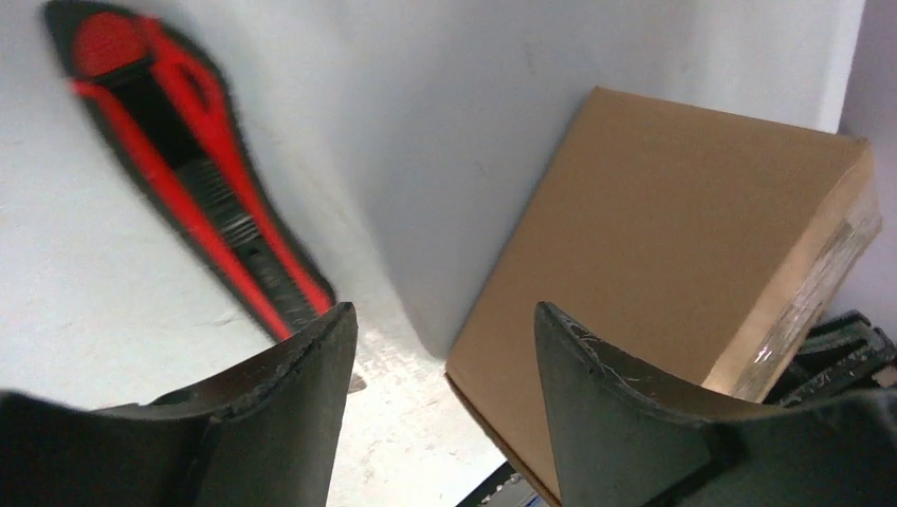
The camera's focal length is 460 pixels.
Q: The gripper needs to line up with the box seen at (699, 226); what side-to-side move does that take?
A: Looks like 10.2 centimetres to the right.
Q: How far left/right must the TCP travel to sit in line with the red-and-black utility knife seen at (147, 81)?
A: It comes to 8.3 centimetres to the left.
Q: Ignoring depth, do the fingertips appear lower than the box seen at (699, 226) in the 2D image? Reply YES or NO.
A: YES.
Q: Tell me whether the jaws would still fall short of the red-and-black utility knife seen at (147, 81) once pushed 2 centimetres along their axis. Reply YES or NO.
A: YES.
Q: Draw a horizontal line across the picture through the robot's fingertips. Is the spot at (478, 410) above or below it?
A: The spot at (478, 410) appears below the robot's fingertips in the picture.
